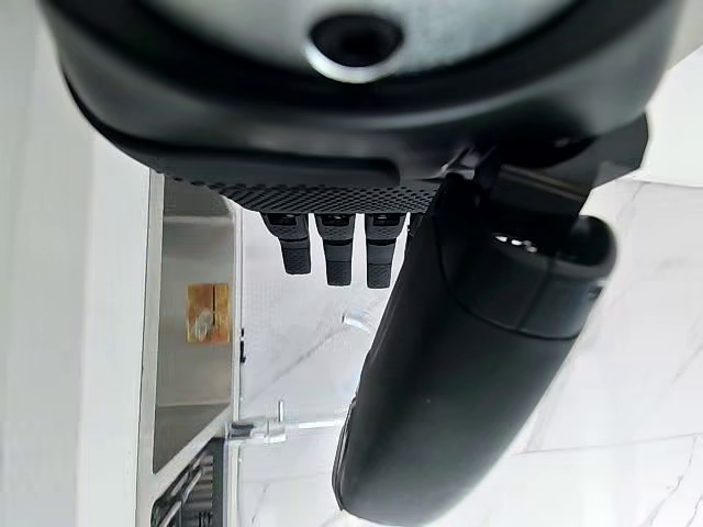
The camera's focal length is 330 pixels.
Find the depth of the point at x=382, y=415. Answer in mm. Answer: 69 mm
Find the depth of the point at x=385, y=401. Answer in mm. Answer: 68 mm
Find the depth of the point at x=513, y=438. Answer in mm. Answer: 67 mm
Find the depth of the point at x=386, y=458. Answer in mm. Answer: 73 mm
